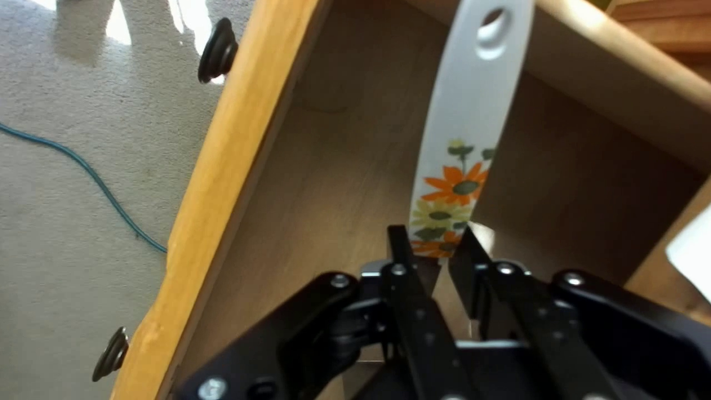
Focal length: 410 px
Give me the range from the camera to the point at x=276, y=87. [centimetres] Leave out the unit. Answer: 12.1
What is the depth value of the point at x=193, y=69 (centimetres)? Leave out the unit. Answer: 76.1
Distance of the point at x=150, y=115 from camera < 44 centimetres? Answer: no
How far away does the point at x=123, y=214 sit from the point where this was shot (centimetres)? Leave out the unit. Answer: 84.9
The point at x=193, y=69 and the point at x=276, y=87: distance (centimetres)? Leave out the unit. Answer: 73.2
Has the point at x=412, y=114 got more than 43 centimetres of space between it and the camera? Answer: no
